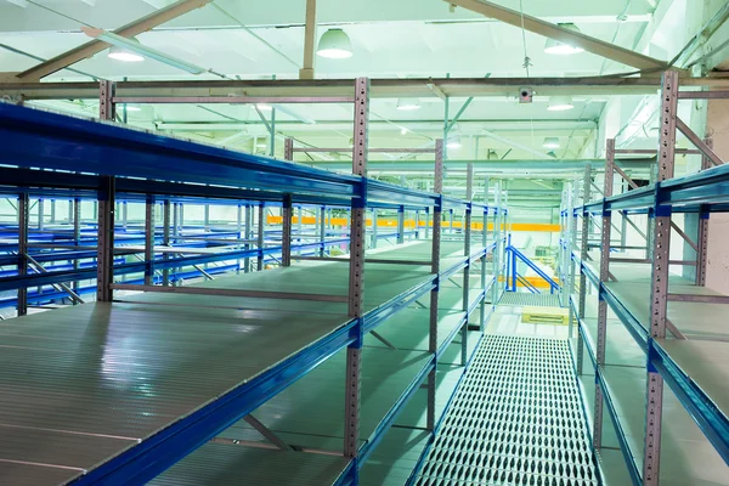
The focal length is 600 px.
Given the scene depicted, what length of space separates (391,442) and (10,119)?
3.79 m

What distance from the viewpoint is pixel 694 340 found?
102 inches

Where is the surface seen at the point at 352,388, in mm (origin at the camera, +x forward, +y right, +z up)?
(2703, -52, -653)

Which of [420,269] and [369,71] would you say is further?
[369,71]

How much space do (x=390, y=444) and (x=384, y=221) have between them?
1639 cm

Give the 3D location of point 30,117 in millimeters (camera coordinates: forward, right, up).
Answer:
(933, -518, 195)

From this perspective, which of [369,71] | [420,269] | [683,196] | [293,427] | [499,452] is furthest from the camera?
[369,71]

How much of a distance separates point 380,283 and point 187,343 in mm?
2201

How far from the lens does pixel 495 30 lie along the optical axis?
6.97 m

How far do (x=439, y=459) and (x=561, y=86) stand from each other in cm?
328

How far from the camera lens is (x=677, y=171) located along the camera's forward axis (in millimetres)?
11344

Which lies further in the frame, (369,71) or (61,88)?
(369,71)

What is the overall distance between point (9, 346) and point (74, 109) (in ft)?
37.5

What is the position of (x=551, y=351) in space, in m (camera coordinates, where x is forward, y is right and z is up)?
(7.62, 2.37, -1.38)

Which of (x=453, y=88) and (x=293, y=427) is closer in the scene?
(x=293, y=427)

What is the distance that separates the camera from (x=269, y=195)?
4.88 m

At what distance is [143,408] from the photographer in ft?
4.48

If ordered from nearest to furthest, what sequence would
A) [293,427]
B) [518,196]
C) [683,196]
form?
[683,196] → [293,427] → [518,196]

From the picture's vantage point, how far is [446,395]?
552 centimetres

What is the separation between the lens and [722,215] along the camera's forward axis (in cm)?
527

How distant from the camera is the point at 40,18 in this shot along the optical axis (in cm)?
610

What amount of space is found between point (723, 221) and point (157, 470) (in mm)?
5439

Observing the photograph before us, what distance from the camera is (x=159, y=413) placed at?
1.33 m
